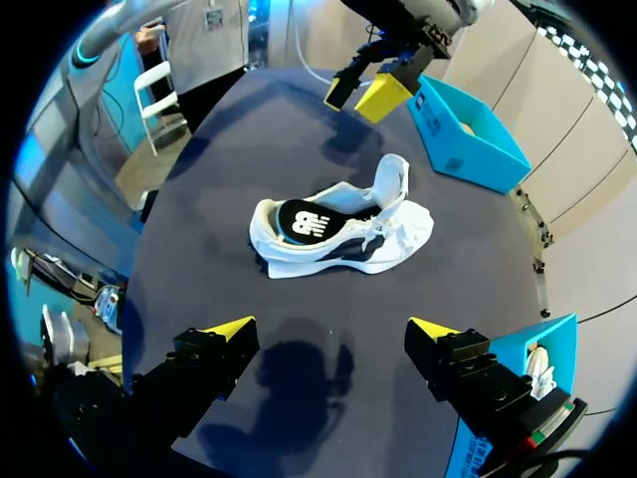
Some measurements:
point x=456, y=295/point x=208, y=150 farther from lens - Point x=208, y=150.
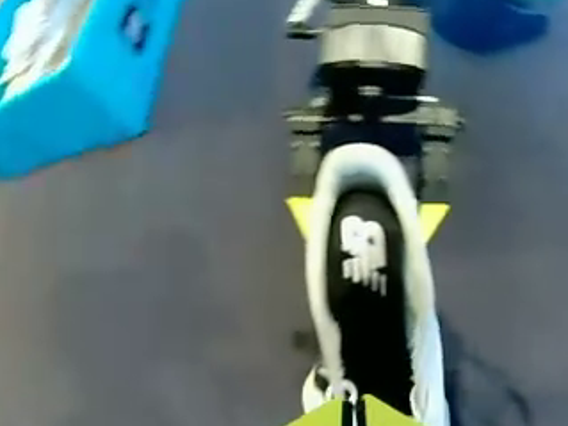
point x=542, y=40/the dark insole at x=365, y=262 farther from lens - Point x=542, y=40.
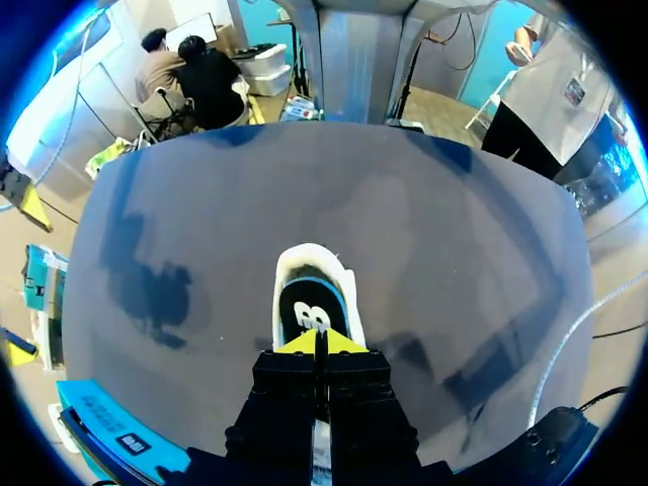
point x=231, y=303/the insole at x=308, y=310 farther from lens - Point x=231, y=303.
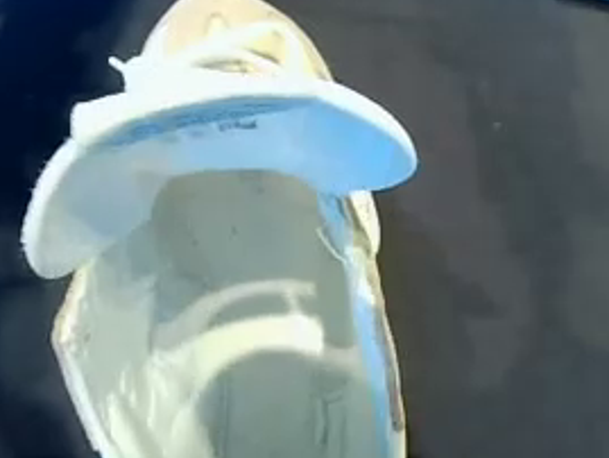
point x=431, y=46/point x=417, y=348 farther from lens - Point x=431, y=46.
